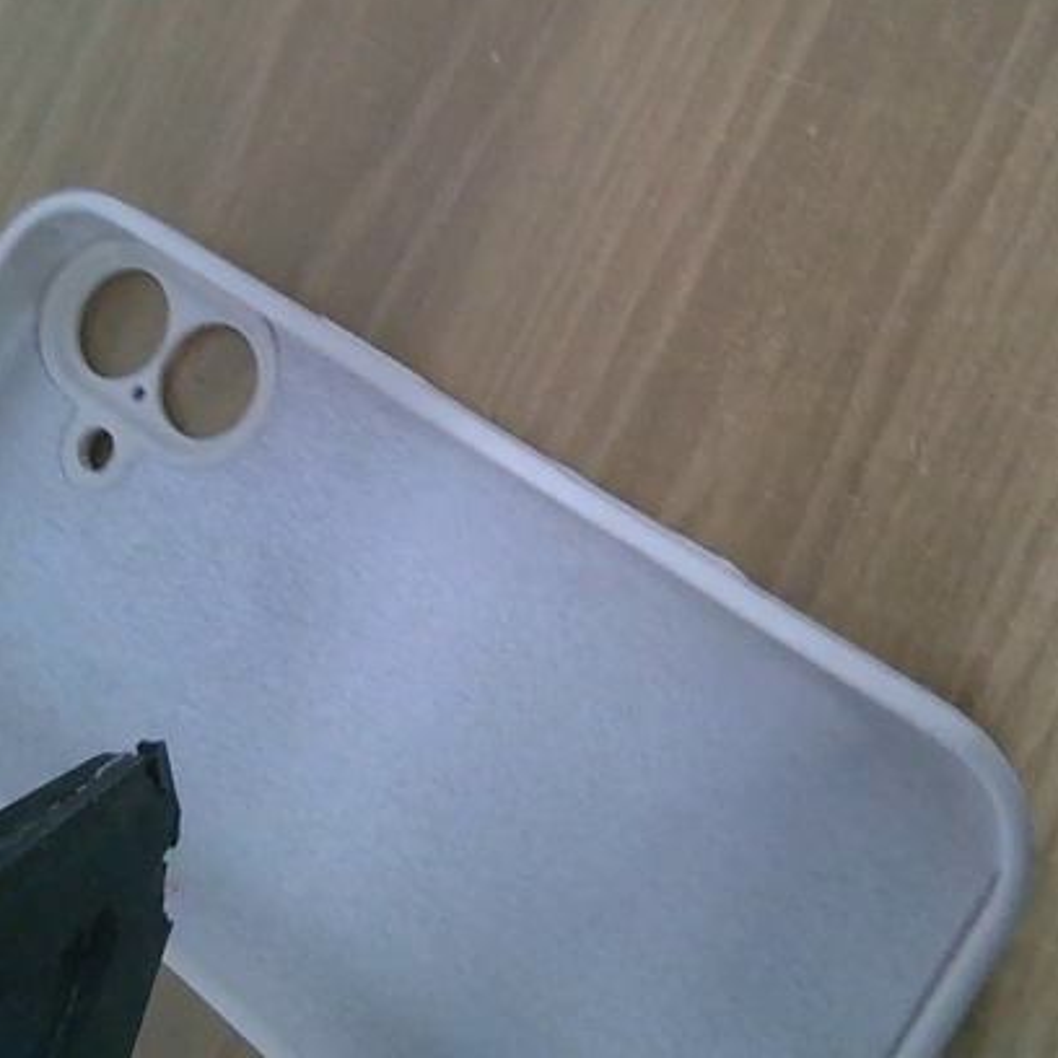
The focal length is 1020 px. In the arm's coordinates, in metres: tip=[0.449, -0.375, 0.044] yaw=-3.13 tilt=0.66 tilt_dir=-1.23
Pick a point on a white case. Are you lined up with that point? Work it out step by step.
White case: pixel (535, 792)
Where the gripper would land, going straight down: (672, 775)
Offset right in the image ≈ -0.017 m
Offset up in the image ≈ -0.002 m
Image right, in the arm's axes = (cos(yaw), sin(yaw)) = (cos(-3.13), sin(-3.13)) = (-1.000, -0.012)
Image up, in the arm's axes = (-sin(yaw), cos(yaw)) = (0.012, -1.000)
Move = offset right × image right + offset up × image up = -0.017 × (-1.000, -0.012) + (-0.002) × (0.012, -1.000) = (0.017, 0.002) m
Goal = tip + move = (0.449, -0.375) + (0.017, 0.002) = (0.466, -0.373) m
Length of the move = √(0.017² + 0.002²) = 0.017 m
Lined up (within 0.02 m)? 0.017 < 0.02, so yes
